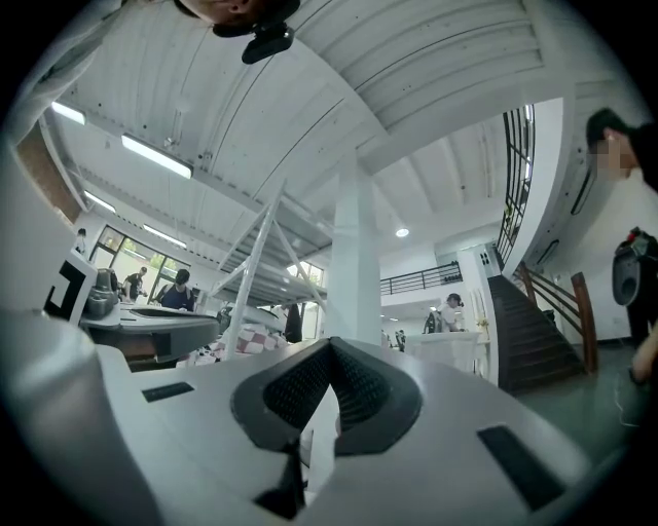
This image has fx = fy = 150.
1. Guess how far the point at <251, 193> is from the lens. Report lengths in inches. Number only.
79.7
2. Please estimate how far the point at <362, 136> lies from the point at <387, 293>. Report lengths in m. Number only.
5.836
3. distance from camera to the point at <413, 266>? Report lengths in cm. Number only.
572.3
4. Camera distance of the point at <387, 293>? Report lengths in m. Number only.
6.111
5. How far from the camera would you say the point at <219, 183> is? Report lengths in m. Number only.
1.763
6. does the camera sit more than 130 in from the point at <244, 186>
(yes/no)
no
